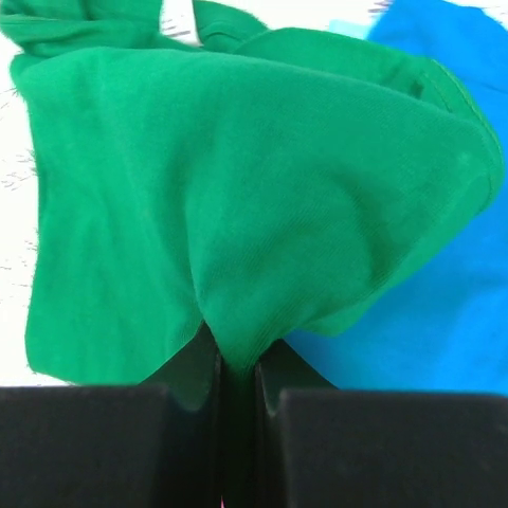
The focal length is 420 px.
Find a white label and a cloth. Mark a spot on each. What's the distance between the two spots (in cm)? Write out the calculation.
White label: at (177, 16), depth ~ 23.2 cm
Cloth: at (488, 320), depth ~ 23.3 cm
Offset in the image plane ~ 24.5 cm
Depth offset = 23.3 - 23.2 = 0.1 cm
Distance = sqrt(offset in the image plane**2 + depth offset**2) = sqrt(24.5**2 + 0.1**2) = 24.5 cm
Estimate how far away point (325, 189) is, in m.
0.114
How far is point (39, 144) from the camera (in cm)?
23.2
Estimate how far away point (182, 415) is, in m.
0.042
